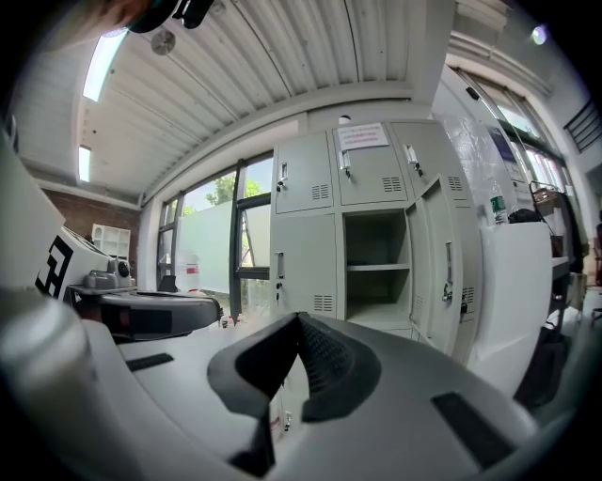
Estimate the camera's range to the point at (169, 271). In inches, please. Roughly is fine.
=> About 88 inches.
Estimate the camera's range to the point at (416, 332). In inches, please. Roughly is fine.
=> About 14 inches.
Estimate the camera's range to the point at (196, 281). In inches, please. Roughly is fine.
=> About 49 inches.
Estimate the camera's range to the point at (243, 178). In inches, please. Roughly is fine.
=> About 67 inches.
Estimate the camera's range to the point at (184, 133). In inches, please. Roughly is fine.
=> About 54 inches.
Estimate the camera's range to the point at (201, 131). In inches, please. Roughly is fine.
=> About 55 inches.
